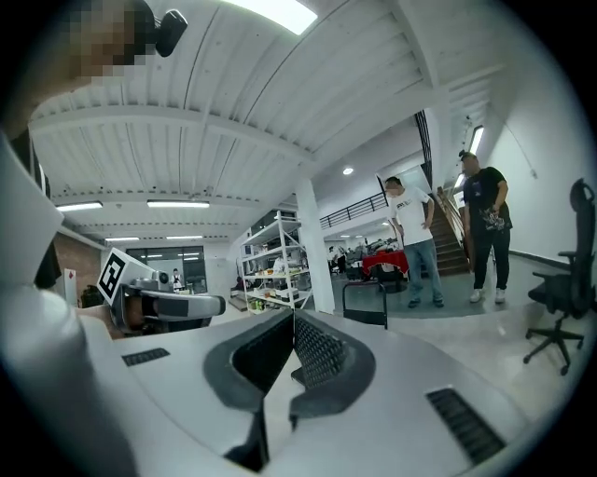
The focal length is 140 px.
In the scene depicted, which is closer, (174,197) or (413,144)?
(174,197)

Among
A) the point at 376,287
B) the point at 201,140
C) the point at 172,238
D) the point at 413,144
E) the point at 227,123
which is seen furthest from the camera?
the point at 413,144

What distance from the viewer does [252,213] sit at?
4.015 m

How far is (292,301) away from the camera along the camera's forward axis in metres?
1.930

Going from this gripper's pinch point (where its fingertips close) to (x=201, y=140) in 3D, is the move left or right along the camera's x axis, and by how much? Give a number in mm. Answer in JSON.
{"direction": "left", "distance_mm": 1229}

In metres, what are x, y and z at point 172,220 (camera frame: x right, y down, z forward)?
(-3.645, -0.604, 3.354)

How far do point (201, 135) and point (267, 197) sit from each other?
6.706 feet

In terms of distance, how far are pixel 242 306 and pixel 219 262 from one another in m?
2.704

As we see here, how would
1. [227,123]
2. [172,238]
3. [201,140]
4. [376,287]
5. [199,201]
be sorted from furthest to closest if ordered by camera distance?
[172,238]
[376,287]
[199,201]
[201,140]
[227,123]

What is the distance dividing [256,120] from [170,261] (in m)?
6.050

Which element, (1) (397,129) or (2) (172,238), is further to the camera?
(1) (397,129)

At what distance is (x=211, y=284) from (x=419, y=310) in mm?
6431

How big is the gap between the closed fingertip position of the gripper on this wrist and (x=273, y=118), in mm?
2011

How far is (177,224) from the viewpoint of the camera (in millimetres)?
3709

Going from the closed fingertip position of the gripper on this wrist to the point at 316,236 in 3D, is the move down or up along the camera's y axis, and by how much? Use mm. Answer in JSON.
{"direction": "up", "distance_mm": 127}

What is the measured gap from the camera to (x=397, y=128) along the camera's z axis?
177.39 inches

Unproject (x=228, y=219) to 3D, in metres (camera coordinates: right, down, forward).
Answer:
(-2.208, -0.698, 4.319)

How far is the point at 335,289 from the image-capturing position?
3.655m

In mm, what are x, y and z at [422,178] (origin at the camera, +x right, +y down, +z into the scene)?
(6722, -3327, 5649)

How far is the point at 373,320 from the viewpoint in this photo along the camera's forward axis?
1.205 meters

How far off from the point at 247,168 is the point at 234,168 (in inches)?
8.80

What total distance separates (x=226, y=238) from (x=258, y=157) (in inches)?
188.81

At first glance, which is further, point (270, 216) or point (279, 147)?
point (270, 216)

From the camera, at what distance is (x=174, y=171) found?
1756 mm

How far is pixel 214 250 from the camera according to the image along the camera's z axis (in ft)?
18.185

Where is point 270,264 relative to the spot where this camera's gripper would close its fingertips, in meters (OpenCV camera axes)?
(-0.610, 0.531, 3.342)

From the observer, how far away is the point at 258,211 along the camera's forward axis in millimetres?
3727
